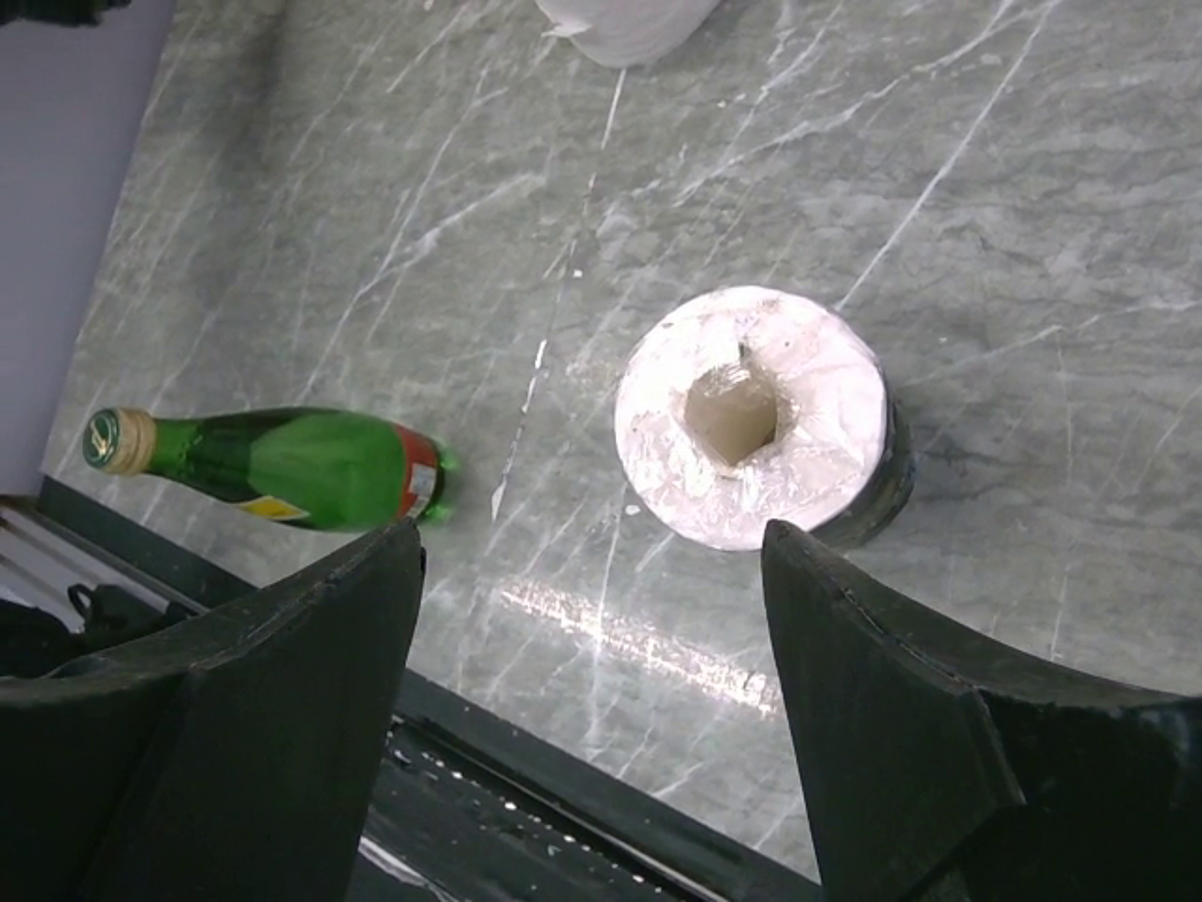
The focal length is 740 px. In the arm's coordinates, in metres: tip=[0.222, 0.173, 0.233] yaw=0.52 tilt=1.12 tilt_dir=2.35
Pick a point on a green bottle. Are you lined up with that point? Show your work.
Green bottle: pixel (310, 468)
Going straight down, the gripper lands at: (834, 563)
Error right in the image ≈ -0.230 m
Error up in the image ≈ 0.047 m
Image right, in the arm's axes = (cos(yaw), sin(yaw)) = (cos(0.52), sin(0.52)) = (0.868, 0.497)
Image up, in the arm's axes = (-sin(yaw), cos(yaw)) = (-0.497, 0.868)
Move = error right * image right + error up * image up = -0.230 * (0.868, 0.497) + 0.047 * (-0.497, 0.868) = (-0.223, -0.074) m
Target = tip + move = (0.222, 0.173) + (-0.223, -0.074) = (-0.001, 0.099) m
Length of the move = sqrt((-0.223)^2 + (-0.074)^2) = 0.235 m
Lined up (within 0.02 m)? 0.235 >= 0.02, so no
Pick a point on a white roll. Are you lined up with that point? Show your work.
White roll: pixel (754, 399)
Going straight down, the gripper lands at: (834, 563)
Error right in the image ≈ -0.003 m
Error up in the image ≈ 0.056 m
Image right, in the arm's axes = (cos(yaw), sin(yaw)) = (cos(0.52), sin(0.52)) = (0.868, 0.497)
Image up, in the arm's axes = (-sin(yaw), cos(yaw)) = (-0.497, 0.868)
Move = error right * image right + error up * image up = -0.003 * (0.868, 0.497) + 0.056 * (-0.497, 0.868) = (-0.030, 0.047) m
Target = tip + move = (0.222, 0.173) + (-0.030, 0.047) = (0.192, 0.220) m
Length of the move = sqrt((-0.030)^2 + 0.047^2) = 0.056 m
Lined up (within 0.02 m)? 0.056 >= 0.02, so no
